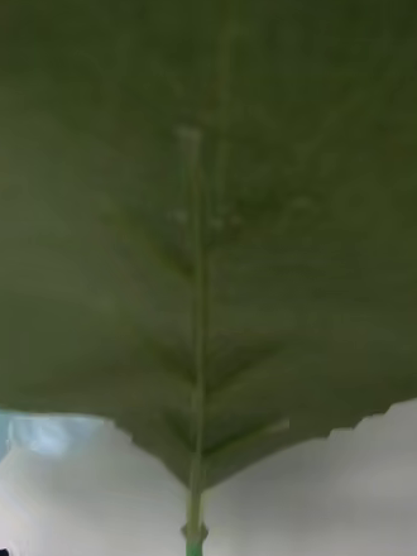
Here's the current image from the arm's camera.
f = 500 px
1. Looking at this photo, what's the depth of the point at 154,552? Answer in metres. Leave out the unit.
0.146
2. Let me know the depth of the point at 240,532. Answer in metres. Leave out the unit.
0.144
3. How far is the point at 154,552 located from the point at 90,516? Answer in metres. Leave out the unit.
0.023
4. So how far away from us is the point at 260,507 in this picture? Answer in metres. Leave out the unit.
0.145
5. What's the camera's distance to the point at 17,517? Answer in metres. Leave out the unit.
0.153
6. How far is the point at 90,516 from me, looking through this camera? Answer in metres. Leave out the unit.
0.151
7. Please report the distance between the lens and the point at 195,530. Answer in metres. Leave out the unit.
0.146
